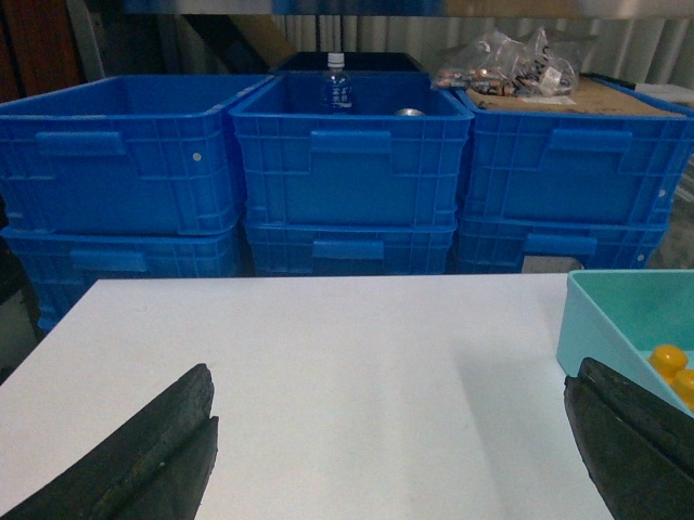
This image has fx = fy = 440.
Input: Is the spot at pixel [470, 186] set back farther from the camera than the bench seen at [325, 369]? Reply YES or NO.
Output: YES.
Input: Give me the depth of the spot at pixel [400, 161]. In centimeters, please. Use a full sentence.
Output: Relative to the camera, the spot at pixel [400, 161] sits at a depth of 58.4 centimeters.
Input: I'd like the distance from the camera to the spot at pixel [500, 202]. In centimeters, please. Use a full sentence.
Output: The spot at pixel [500, 202] has a depth from the camera of 65.3 centimeters.
Input: So is the spot at pixel [550, 371] further from the camera than 80 centimeters, would you say? Reply YES or NO.
Output: NO.
Input: Judging from the image, how far is the spot at pixel [170, 348] from the bench seen at [325, 369]? In centimeters, please. Use a full sentence.
Output: The distance separating the spot at pixel [170, 348] and the bench seen at [325, 369] is roughly 17.7 centimeters.
Input: Estimate how far from the lens the spot at pixel [484, 479] is. In centimeters, please. Use a full sentence.
Output: Along the camera's viewing axis, the spot at pixel [484, 479] is 34.6 centimeters out.
Input: I'm trying to tell which is farther from the camera, the spot at pixel [272, 296] or the spot at pixel [170, 348]. Use a full sentence.
Output: Measured from the camera, the farther of the spot at pixel [272, 296] and the spot at pixel [170, 348] is the spot at pixel [272, 296].
